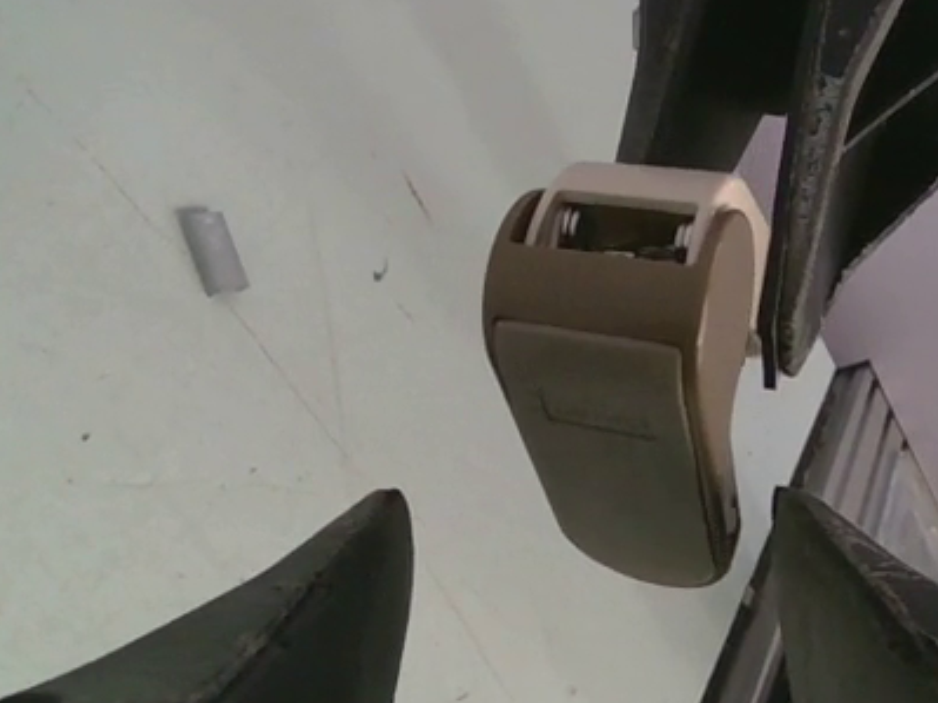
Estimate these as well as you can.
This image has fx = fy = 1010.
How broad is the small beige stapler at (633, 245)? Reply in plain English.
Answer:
The small beige stapler at (633, 245) measures 3.0 centimeters across.
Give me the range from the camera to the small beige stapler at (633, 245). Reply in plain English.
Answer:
Along the camera's viewing axis, the small beige stapler at (633, 245) is 12.0 centimeters out.
